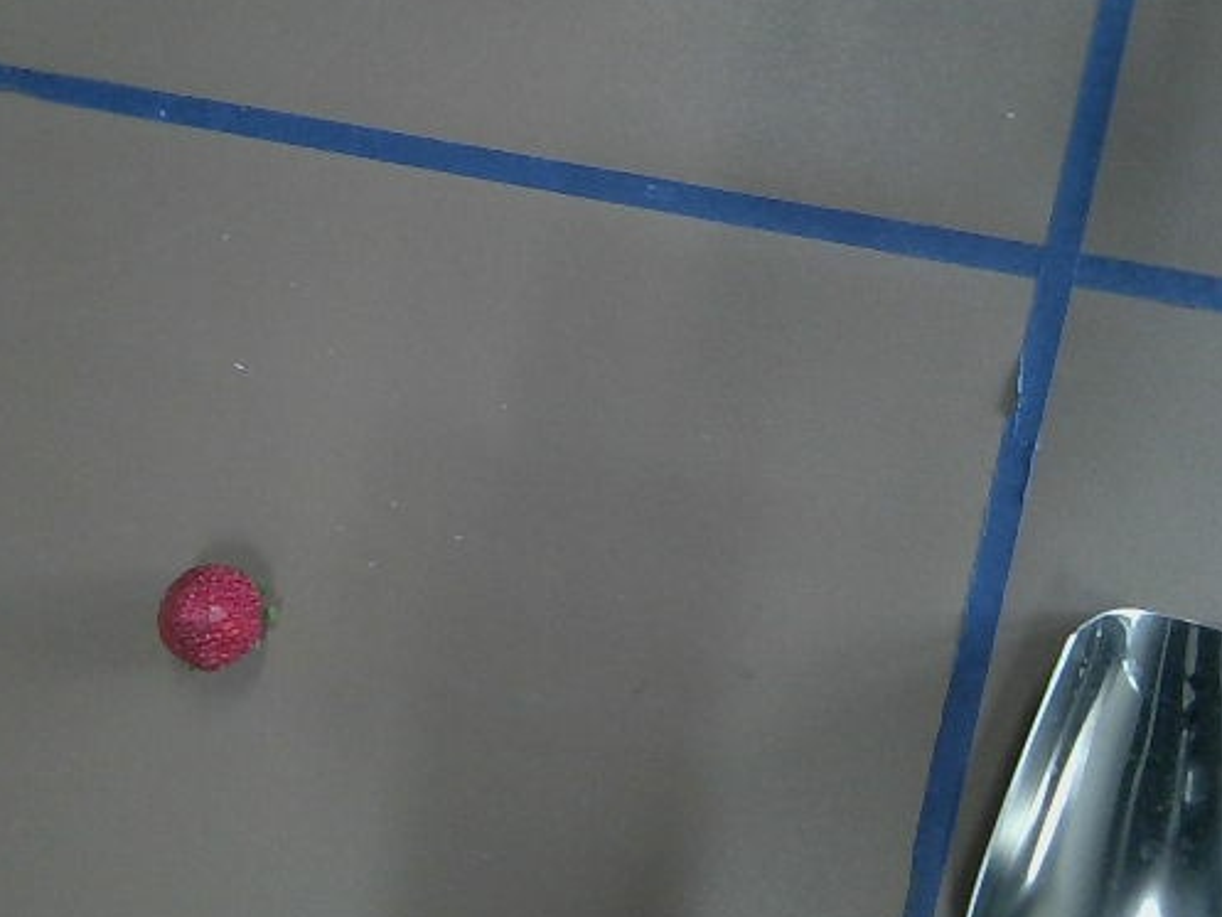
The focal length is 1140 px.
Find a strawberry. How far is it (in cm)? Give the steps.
Pixel: (212, 620)
Opposite edges: (175, 654), (249, 579)
Size in the image = √((249 - 175)² + (654 - 579)²) = 105 px
Real size ≈ 3.1 cm
Distance from the camera = focal length × real size / size in the image = 1140 × 3.1 / 105 = 33.7 cm
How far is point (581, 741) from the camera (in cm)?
34.4
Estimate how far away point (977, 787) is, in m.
0.327
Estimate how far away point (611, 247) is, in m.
0.350
